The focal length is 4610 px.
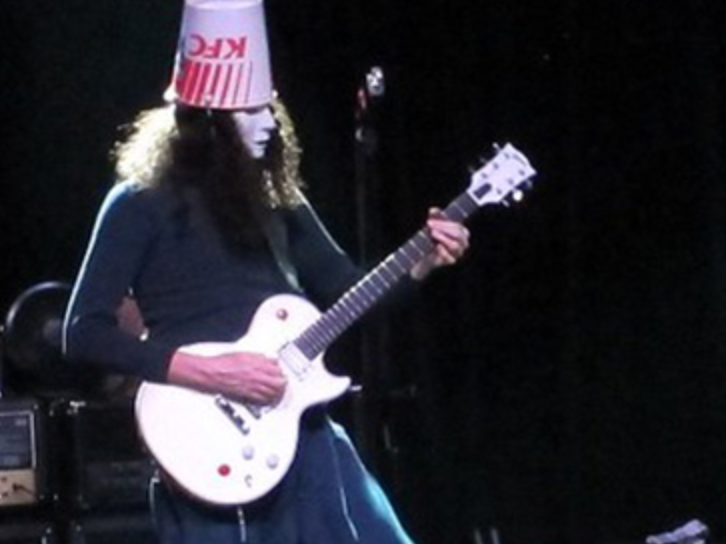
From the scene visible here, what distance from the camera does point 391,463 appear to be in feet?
46.6

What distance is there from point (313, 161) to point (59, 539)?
3261 mm

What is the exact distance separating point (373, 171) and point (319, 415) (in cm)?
234

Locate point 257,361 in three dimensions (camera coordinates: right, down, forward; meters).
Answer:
(-0.23, 0.20, 10.18)

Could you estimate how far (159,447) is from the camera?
10.2 m

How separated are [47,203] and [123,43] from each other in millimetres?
560

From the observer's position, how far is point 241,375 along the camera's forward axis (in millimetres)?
10140

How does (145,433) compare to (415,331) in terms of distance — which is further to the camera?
(415,331)

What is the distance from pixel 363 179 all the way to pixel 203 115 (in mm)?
2029

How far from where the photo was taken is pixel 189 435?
1022 centimetres

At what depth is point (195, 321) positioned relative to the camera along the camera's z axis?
33.9 ft

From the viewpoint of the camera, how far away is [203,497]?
10.1 meters

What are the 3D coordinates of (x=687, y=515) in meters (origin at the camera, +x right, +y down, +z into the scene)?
(1.06, 0.80, 15.08)

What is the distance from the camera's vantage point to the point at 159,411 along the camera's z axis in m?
10.3

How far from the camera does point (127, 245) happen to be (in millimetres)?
10279

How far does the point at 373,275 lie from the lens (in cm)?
1041

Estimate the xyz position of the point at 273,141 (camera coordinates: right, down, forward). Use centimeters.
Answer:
(-21, -30, 1051)

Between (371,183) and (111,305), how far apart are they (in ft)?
7.73

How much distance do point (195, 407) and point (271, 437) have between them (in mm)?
191
